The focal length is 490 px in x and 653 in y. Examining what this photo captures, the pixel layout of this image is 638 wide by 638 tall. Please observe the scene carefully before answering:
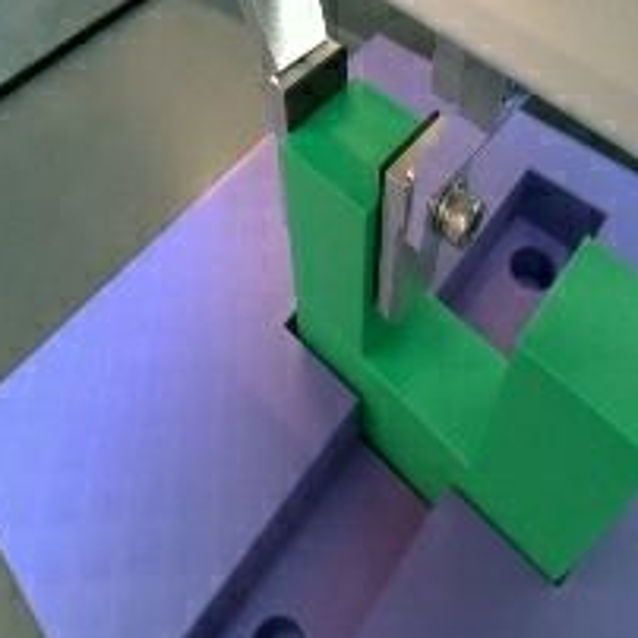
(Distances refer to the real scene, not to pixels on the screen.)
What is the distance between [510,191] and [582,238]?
0.112ft

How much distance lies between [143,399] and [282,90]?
0.088m

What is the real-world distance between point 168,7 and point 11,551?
34.0cm

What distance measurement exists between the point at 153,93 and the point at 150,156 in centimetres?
5.1

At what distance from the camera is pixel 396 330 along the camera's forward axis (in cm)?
15.7

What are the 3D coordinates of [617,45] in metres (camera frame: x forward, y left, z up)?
(0.061, -0.037, 0.026)

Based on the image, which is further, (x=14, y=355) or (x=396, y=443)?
(x=14, y=355)

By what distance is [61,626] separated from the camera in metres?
0.132

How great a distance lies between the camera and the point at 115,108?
0.334m

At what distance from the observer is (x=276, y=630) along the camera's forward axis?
14.9 cm

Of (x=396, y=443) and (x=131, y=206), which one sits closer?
(x=396, y=443)

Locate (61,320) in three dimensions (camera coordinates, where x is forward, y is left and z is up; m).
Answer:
(0.252, 0.131, -0.001)

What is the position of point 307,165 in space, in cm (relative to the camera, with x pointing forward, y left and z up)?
(12.6, 0.3, 2.9)

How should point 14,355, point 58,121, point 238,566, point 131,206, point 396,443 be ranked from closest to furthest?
point 238,566 < point 396,443 < point 14,355 < point 131,206 < point 58,121

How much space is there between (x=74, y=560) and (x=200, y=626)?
0.040 meters

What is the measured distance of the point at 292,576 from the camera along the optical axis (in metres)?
0.152

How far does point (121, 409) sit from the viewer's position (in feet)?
0.532

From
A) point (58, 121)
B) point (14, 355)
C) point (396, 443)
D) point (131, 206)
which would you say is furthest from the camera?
point (58, 121)

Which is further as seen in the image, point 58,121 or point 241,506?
point 58,121

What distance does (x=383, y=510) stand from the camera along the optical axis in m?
0.160

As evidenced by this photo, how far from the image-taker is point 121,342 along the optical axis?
0.574 feet

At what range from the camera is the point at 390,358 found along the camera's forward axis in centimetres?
15.2

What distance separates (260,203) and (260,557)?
10.6 cm
